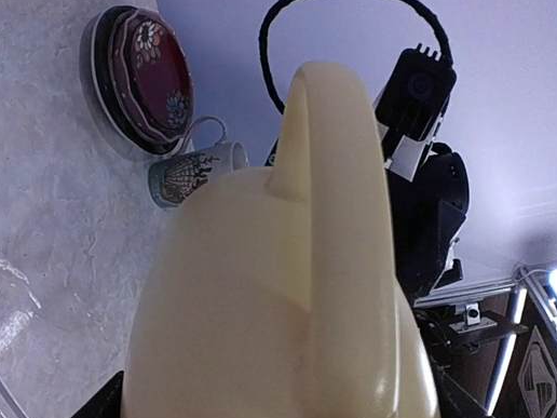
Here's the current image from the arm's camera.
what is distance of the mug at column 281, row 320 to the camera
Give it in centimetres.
6.7 centimetres
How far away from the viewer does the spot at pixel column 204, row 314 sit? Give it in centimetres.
7.1 centimetres
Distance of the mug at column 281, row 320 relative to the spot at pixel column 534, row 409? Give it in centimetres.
417.6 centimetres
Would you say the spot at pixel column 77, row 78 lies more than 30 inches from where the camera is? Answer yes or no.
No
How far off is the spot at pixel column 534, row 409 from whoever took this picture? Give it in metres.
2.780 metres
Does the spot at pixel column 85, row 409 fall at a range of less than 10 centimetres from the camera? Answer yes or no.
Yes
